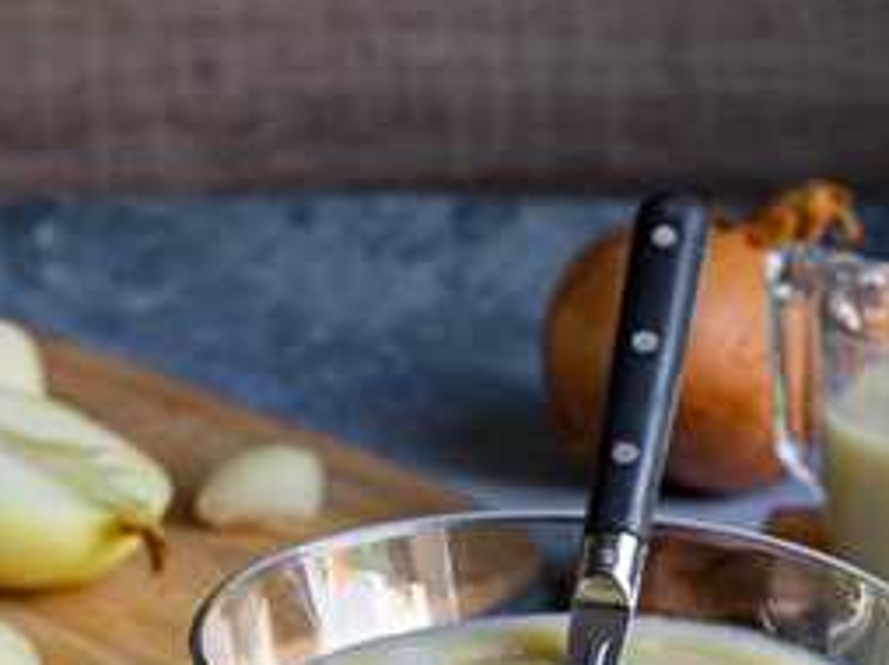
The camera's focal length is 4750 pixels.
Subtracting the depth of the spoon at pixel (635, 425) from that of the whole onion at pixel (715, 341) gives 0.201 meters.
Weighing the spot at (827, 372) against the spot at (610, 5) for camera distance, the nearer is the spot at (827, 372).
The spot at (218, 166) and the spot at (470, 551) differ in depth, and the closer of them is the spot at (470, 551).
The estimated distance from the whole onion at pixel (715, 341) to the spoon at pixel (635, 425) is 0.204 meters.
